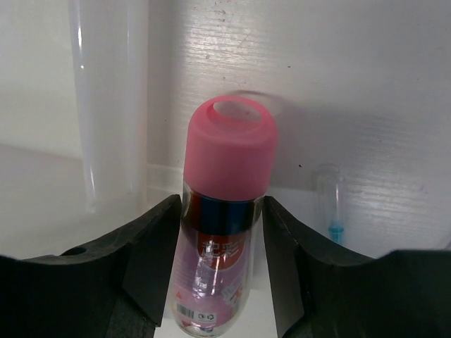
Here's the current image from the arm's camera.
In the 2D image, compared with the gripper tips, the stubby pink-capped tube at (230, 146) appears higher.
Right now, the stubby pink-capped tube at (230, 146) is 41 millimeters from the gripper tips.
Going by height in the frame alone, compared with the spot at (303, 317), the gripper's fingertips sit higher.
